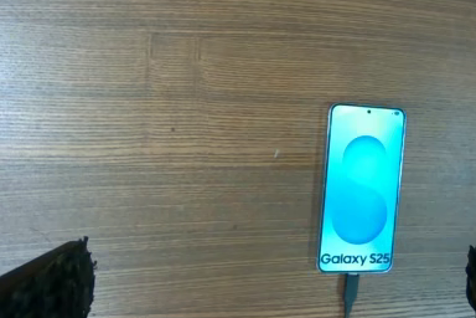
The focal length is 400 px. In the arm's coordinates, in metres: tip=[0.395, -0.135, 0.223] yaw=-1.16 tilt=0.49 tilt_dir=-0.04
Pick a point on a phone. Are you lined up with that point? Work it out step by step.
Phone: pixel (366, 134)
Where the gripper would land: (220, 159)
Gap right in the image ~ 0.123 m
Gap up in the image ~ 0.020 m
Image right, in the arm's axes = (cos(yaw), sin(yaw)) = (cos(-1.16), sin(-1.16)) = (0.399, -0.917)
Image up, in the arm's axes = (-sin(yaw), cos(yaw)) = (0.917, 0.399)
Move = gap right * image right + gap up * image up = 0.123 * (0.399, -0.917) + 0.020 * (0.917, 0.399) = (0.067, -0.105) m
Goal = tip + move = (0.395, -0.135) + (0.067, -0.105) = (0.462, -0.240) m
Distance to move = sqrt(0.067**2 + (-0.105)**2) = 0.125 m
Lined up (within 0.02 m)? 0.125 >= 0.02, so no
